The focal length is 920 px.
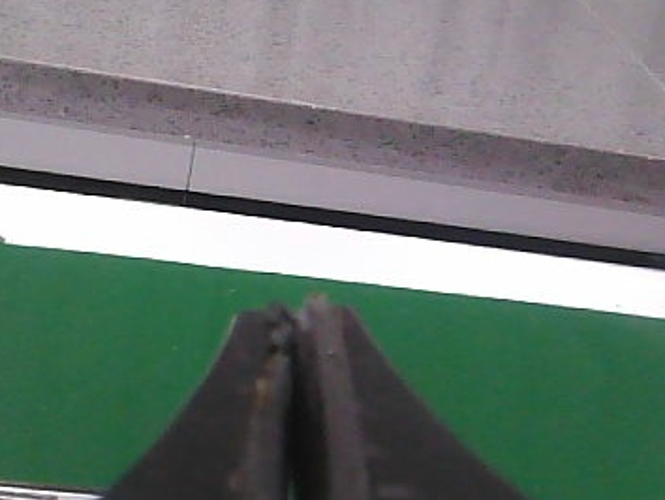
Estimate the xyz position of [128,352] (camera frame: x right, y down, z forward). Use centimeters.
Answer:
(-9.2, 4.6, 42.0)

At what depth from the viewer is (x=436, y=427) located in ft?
0.294

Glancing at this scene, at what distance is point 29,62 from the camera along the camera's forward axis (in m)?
0.583

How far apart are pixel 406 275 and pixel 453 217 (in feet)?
0.238

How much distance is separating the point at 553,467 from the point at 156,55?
0.382 meters

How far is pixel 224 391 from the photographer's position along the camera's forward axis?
0.097 metres

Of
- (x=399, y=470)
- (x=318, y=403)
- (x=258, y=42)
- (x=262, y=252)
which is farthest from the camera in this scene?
(x=258, y=42)

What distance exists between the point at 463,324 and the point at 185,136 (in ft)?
0.799

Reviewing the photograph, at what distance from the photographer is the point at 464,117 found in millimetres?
646

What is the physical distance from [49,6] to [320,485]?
2.092 ft

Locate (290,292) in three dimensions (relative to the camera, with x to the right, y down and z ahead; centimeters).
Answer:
(-2.2, 2.2, 48.1)

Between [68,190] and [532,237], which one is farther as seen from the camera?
[532,237]

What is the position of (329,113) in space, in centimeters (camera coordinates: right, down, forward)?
(-0.2, -9.2, 61.9)

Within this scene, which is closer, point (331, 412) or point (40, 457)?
point (331, 412)

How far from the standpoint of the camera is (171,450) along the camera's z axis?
8.4 centimetres

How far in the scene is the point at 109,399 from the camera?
396 mm

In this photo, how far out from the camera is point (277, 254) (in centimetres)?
63.0

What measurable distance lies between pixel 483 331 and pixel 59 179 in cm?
32.8

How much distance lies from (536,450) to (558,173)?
0.282m

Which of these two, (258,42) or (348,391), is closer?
(348,391)

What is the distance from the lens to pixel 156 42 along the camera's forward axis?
65.0 cm

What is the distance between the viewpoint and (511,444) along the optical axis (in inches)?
16.70

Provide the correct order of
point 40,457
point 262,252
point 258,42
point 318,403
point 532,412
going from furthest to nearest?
point 258,42 → point 262,252 → point 532,412 → point 40,457 → point 318,403
